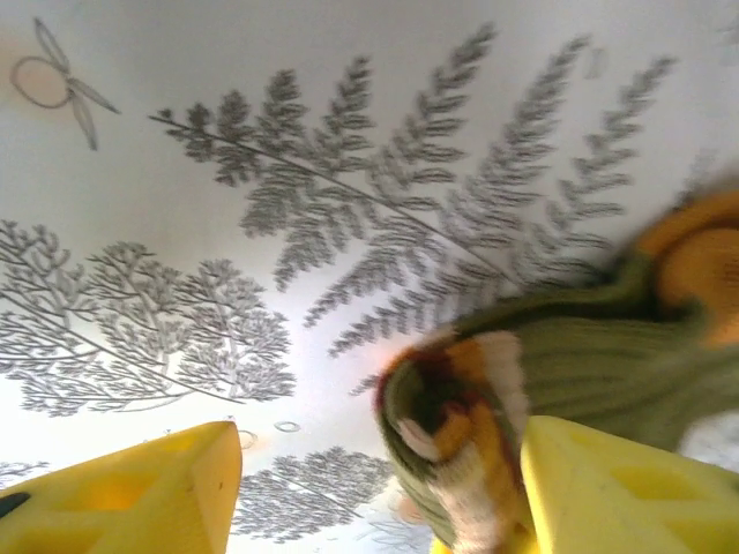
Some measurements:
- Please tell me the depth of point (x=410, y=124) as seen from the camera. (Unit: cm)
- roughly 7.9cm
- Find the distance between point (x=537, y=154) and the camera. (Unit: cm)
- roughly 8.9cm
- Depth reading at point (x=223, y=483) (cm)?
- roughly 8.5cm
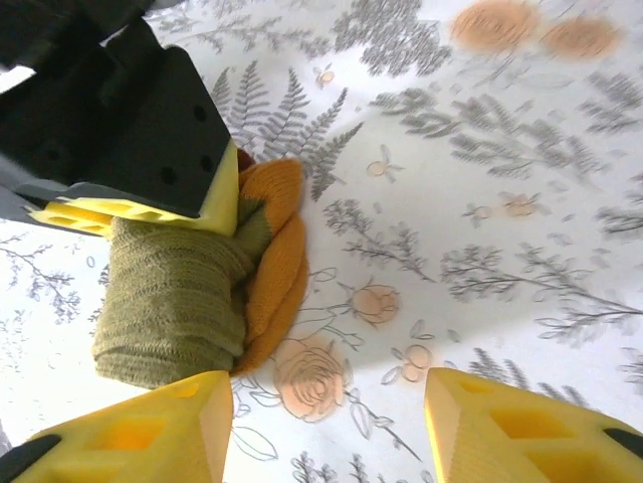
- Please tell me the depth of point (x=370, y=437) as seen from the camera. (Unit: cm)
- roughly 13.6cm
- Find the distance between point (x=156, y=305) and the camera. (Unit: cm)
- roughly 12.5cm
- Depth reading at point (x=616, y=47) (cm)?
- roughly 17.8cm
